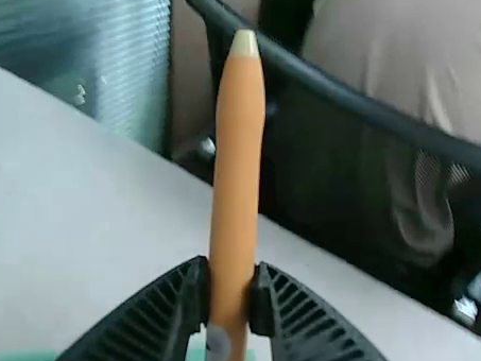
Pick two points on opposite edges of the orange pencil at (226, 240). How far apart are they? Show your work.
True size ≈ 1.3 cm
Opposite edges: (210, 239), (256, 242)
Size in the image = √((256 − 210)² + (242 − 239)²) = 46 px
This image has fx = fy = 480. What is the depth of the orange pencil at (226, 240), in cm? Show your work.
Depth = focal length × true size / size in the image = 480 × 1.3 / 46 = 13.6 cm
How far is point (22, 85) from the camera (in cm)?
65.7
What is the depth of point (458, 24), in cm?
53.7
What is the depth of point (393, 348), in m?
0.491
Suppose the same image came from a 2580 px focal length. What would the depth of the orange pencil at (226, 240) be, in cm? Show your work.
Depth = focal length × true size / size in the image = 2580 × 1.3 / 46 = 72.9 cm
